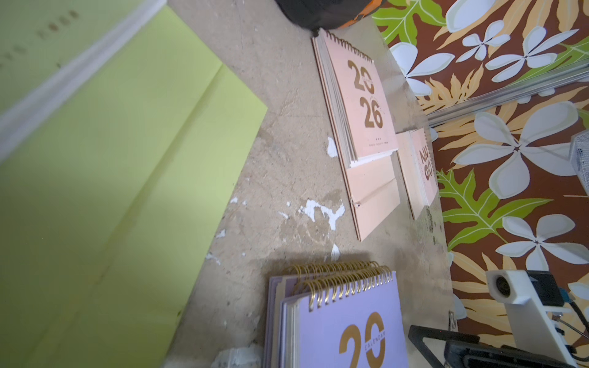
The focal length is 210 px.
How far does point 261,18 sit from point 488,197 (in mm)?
684

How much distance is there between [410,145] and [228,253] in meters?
0.395

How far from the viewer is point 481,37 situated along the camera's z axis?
18.07 inches

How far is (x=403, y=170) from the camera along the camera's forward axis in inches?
13.17

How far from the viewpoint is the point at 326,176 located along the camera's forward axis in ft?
0.583

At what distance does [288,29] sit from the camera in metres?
0.170

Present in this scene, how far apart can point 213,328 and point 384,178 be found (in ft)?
0.789

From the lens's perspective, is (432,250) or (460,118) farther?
(460,118)

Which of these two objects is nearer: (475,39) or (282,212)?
(282,212)

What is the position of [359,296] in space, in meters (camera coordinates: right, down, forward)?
(0.043, 0.069, 0.137)

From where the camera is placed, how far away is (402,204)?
0.312 m

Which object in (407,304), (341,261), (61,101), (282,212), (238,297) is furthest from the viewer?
(407,304)

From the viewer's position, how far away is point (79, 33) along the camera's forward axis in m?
0.070

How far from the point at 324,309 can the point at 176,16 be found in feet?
0.506

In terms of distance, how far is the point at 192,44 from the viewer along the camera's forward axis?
0.321ft

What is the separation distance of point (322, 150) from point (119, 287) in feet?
0.490

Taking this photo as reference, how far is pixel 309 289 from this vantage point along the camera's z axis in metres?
0.110

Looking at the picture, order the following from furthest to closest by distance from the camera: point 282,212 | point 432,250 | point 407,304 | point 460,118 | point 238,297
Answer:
point 460,118 > point 432,250 > point 407,304 > point 282,212 > point 238,297

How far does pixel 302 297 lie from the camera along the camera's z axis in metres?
0.101

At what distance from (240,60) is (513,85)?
29.08 inches

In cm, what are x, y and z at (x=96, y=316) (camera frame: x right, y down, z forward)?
(-6.7, 4.2, 6.9)

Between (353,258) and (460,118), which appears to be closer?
(353,258)

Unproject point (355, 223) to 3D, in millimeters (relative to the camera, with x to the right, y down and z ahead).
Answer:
(60, 36, 202)
